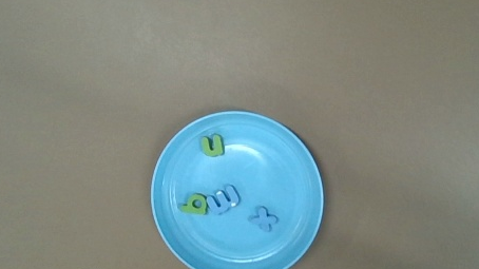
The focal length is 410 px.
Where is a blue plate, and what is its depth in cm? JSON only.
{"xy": [244, 239], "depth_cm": 49.3}
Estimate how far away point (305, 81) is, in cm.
47.6
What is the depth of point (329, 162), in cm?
47.9
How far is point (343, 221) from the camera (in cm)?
48.1
